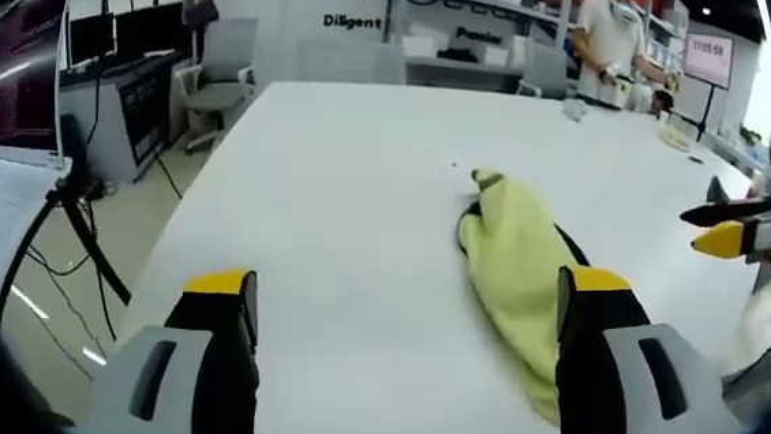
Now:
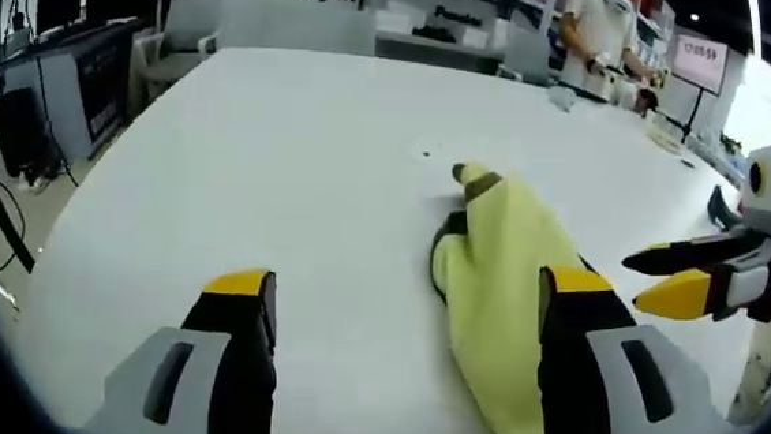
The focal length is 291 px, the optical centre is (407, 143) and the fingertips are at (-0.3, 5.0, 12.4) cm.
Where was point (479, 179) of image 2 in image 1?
[487, 179]
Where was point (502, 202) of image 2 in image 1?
[504, 191]
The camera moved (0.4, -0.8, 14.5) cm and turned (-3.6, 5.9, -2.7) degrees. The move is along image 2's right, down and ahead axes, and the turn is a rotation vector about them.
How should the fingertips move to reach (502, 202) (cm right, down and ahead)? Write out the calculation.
Same point in image 1: (504, 191)
Lens distortion: small
With the camera's turn undone = (504, 191) rotated by (3.6, -5.9, 2.7) degrees = (469, 175)
Parallax in x = 469 − 502 = -33 px
Pixels from centre = 469 − 407 = 62 px
Depth = (focal length × move right − pixels from centre × move ahead) ÷ parallax = (291 × 0.4 − 62 × 14.5) ÷ (-33) = (116.4 − 899) ÷ (-33) = -782.6 ÷ (-33) = 23.7 cm
Right of the camera ≈ 8.2 cm
Down from the camera ≈ 5.1 cm
Offset = (right, down, depth) − fingertips = (8.2, 5.1, 23.7) − (-0.3, 5.0, 12.4) = (8.5, 0.1, 11.3) cm
If I closed now, would that point be between the fingertips? no
